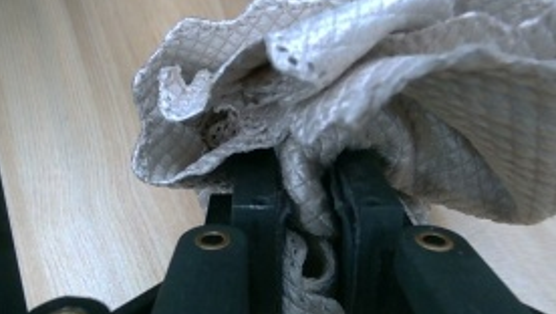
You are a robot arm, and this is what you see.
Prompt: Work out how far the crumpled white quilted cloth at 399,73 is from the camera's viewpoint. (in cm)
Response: 7.5 cm

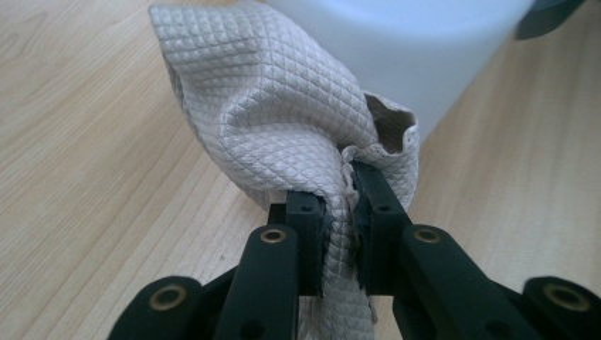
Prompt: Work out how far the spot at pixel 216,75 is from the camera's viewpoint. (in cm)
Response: 8.1 cm

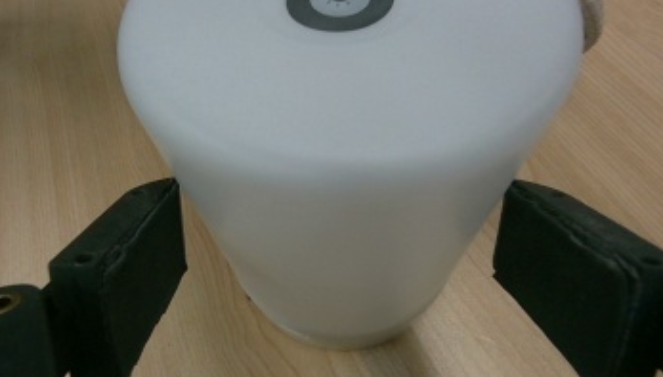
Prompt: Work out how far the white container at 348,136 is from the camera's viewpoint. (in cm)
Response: 6.0 cm

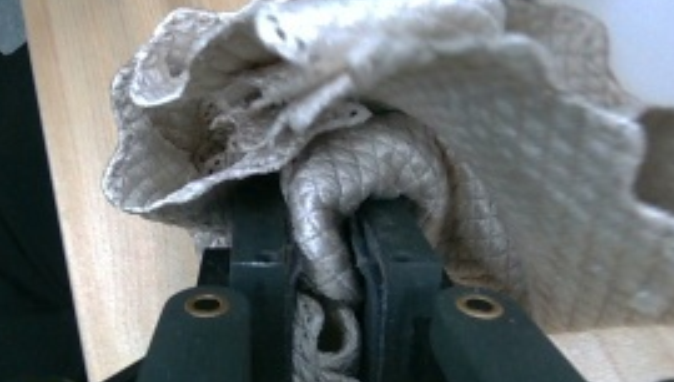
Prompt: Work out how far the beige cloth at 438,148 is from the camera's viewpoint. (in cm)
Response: 9.0 cm

